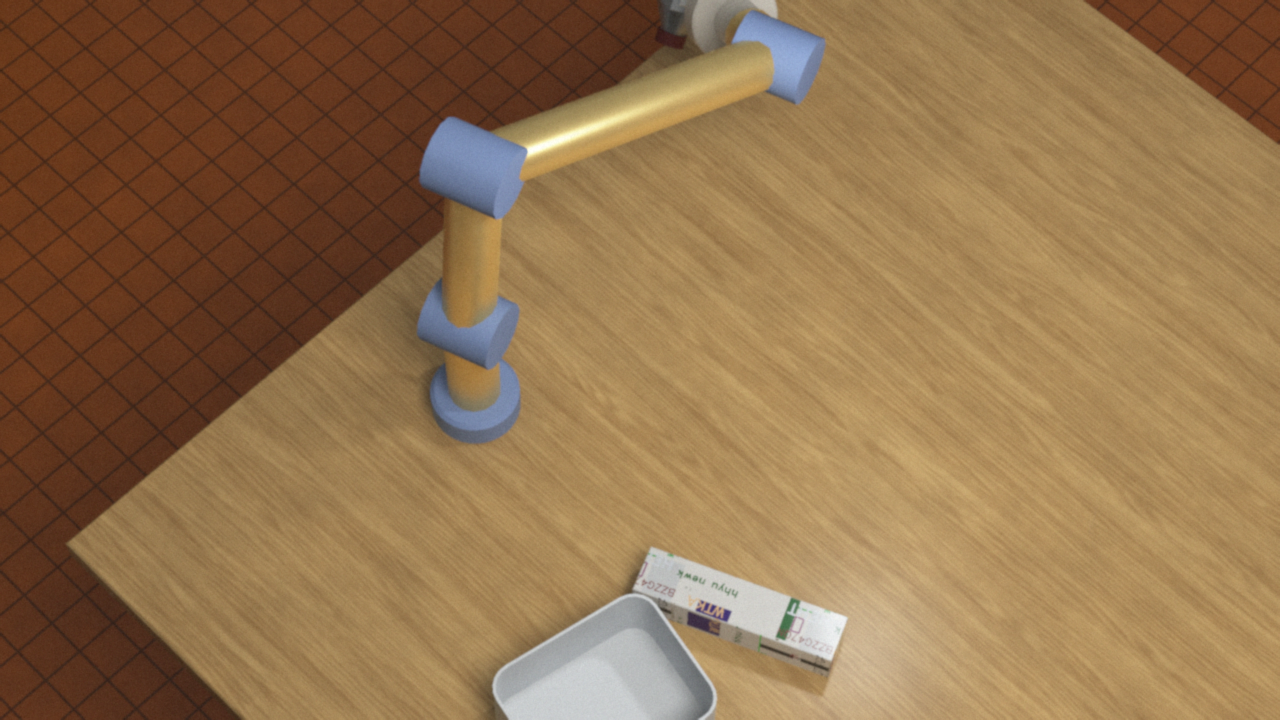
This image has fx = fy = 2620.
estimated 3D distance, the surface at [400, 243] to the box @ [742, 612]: 4.5 ft.
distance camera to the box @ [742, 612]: 7.7 ft.
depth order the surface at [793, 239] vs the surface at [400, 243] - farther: The surface at [400, 243].
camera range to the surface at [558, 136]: 7.2 ft.
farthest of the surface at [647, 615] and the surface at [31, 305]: The surface at [31, 305].
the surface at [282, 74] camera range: 12.2 ft.
